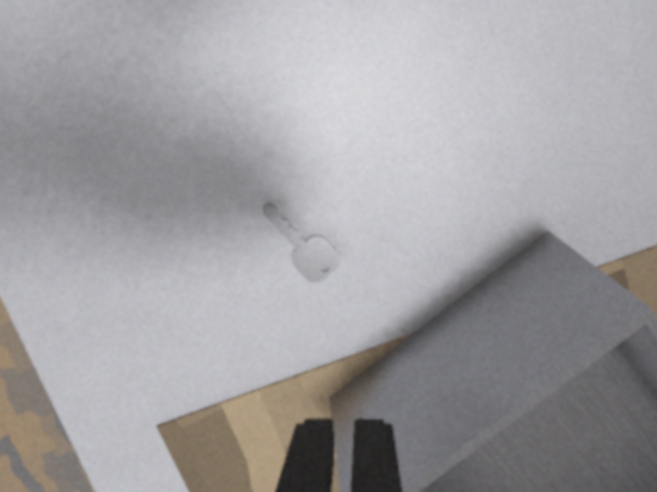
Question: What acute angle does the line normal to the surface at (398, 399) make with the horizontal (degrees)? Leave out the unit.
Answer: 0

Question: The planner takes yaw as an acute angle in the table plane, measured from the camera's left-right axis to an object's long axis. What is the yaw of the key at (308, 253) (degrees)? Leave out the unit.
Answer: 49

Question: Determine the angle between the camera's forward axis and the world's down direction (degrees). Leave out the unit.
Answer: 19

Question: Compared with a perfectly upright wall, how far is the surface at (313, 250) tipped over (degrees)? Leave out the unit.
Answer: 89

